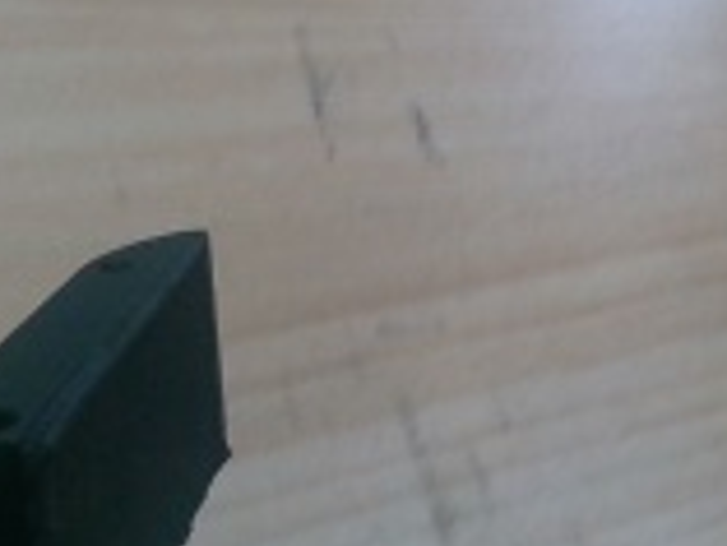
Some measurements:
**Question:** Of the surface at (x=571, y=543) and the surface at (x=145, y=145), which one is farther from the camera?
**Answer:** surface at (x=145, y=145)

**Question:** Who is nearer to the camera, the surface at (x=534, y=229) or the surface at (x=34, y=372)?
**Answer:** surface at (x=34, y=372)

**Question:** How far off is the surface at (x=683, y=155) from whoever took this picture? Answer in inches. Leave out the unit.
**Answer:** 8.8

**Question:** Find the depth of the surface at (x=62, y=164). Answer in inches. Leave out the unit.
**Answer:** 8.3

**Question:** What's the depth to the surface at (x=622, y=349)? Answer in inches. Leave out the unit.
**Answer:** 7.6

